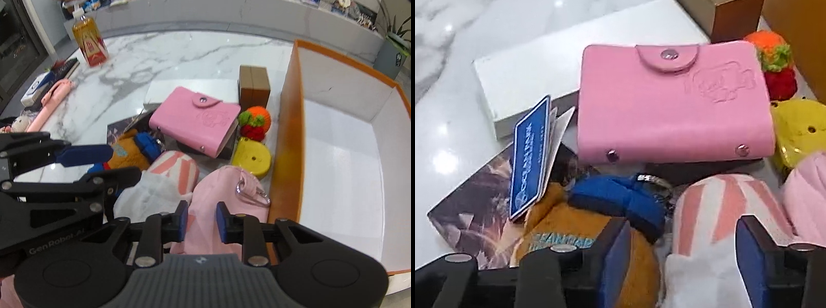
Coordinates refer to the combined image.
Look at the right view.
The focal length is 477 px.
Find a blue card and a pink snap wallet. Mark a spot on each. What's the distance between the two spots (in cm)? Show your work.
Blue card: pixel (530, 158), depth: about 22.4 cm
Pink snap wallet: pixel (675, 100), depth: about 24.5 cm
Gap across the image: about 7.7 cm
Depth gap = 24.5 - 22.4 = 2.1 cm
Straight-line distance = sqrt(gap across the image^2 + depth gap^2) = sqrt(7.7^2 + 2.1^2) = 8.0 cm
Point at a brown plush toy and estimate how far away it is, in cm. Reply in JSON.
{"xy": [580, 230], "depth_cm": 18.8}
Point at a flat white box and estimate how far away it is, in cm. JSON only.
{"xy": [554, 68], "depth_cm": 28.8}
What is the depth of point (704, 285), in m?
0.17
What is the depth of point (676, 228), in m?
0.20
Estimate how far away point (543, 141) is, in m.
0.22
